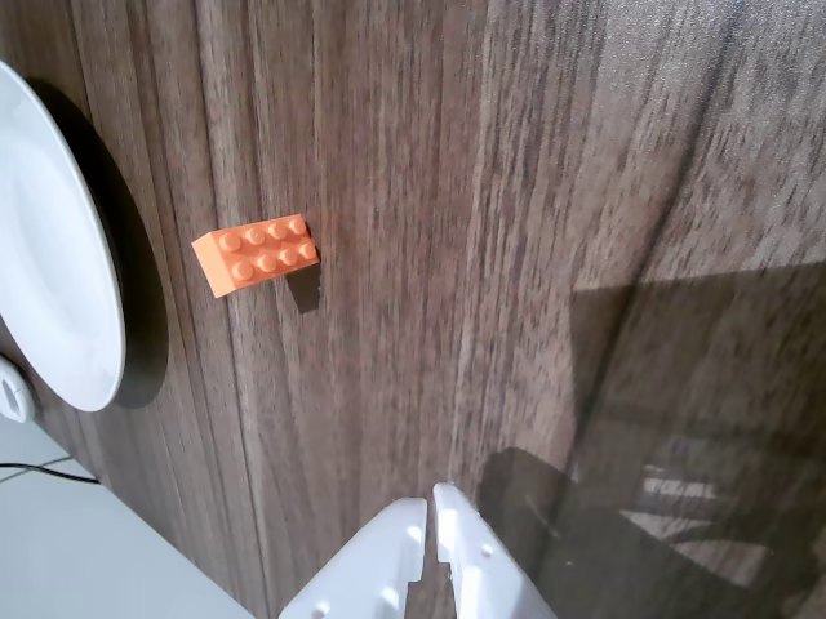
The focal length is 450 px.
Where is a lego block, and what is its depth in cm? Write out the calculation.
Pixel: (256, 253)
Opposite edges: (247, 225), (265, 280)
Apparent span = sqrt((265 - 247)^2 + (280 - 225)^2) = 58 px
Actual span: about 1.6 cm
Depth = focal length * actual span / apparent span = 450 * 1.6 / 58 = 12.4 cm
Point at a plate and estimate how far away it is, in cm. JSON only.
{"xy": [52, 258], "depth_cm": 26.3}
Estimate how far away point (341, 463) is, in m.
0.176
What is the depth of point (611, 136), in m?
0.089
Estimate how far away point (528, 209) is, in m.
0.103
